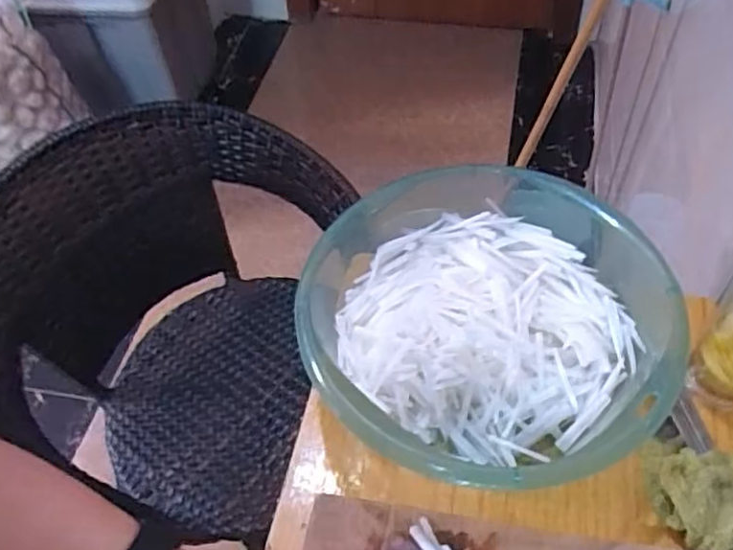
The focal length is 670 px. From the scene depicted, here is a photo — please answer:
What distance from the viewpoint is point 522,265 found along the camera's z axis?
60.6 cm

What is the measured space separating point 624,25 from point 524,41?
99.0 centimetres

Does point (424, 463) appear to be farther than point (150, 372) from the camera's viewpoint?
No

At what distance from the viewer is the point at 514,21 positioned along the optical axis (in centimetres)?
215.3

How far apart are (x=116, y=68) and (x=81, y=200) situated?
95.6 centimetres

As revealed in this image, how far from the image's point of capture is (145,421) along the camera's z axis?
3.248 ft

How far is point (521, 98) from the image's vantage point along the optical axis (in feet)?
6.39

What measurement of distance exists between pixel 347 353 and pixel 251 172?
1.723 ft

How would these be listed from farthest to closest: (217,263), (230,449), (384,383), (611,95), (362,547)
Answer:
(611,95)
(217,263)
(230,449)
(384,383)
(362,547)

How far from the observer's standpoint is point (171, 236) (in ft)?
3.33

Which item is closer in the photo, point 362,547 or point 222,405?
point 362,547

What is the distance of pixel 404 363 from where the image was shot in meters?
0.56

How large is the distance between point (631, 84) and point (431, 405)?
0.97 meters

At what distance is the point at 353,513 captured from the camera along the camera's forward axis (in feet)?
1.70

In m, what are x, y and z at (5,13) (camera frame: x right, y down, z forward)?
(-0.725, -0.525, 1.388)

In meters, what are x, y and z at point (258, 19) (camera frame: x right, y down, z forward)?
(-0.386, -0.915, 2.413)

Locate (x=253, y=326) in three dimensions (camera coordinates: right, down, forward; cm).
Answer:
(-18.1, 8.3, 108.3)

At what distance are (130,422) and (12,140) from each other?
834 mm

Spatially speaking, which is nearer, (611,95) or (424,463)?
(424,463)

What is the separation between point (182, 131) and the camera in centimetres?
97.7

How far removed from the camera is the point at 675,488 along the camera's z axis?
502mm

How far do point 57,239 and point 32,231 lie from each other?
37mm

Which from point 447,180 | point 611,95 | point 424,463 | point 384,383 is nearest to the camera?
point 424,463
